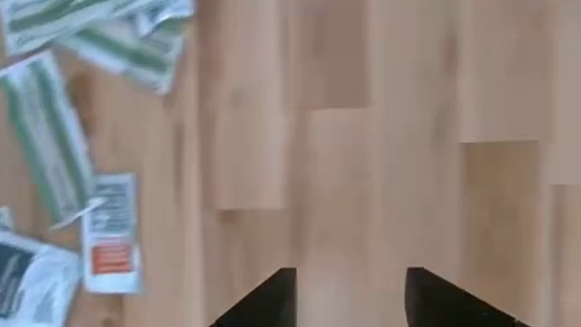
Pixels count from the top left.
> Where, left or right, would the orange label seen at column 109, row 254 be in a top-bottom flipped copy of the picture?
Left.
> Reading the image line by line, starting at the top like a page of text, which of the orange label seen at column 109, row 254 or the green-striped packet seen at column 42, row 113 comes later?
The orange label.
